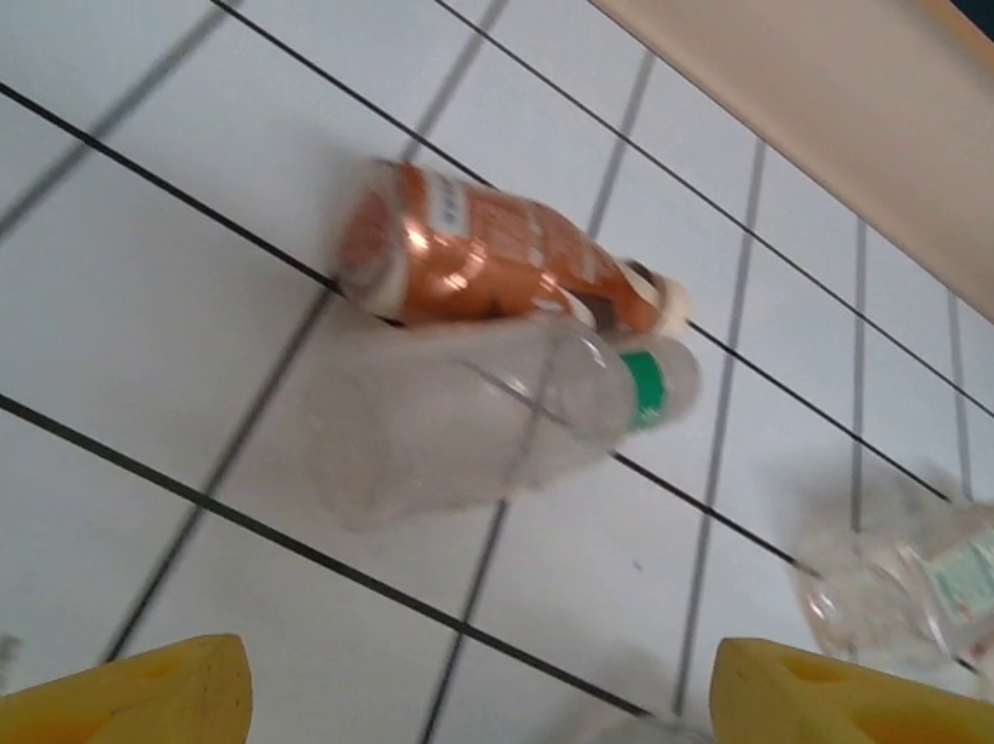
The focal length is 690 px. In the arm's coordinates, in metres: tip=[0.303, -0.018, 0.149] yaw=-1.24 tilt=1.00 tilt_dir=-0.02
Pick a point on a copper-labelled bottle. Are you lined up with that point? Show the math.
Copper-labelled bottle: pixel (491, 262)
Spot straight below the gripper: (257, 710)
Offset right in the picture ≈ 0.048 m
Offset up in the picture ≈ 0.143 m
Picture right, in the arm's axes = (cos(yaw), sin(yaw)) = (cos(-1.24), sin(-1.24)) = (0.325, -0.946)
Picture up, in the arm's axes = (-sin(yaw), cos(yaw)) = (0.946, 0.325)
Move = offset right × picture right + offset up × picture up = 0.048 × (0.325, -0.946) + 0.143 × (0.946, 0.325) = (0.151, 0.001) m
New position = tip + move = (0.303, -0.018) + (0.151, 0.001) = (0.454, -0.017) m
Distance to move = √(0.151² + 0.001²) = 0.151 m
Lined up (within 0.02 m)? 0.151 ≥ 0.02, so no
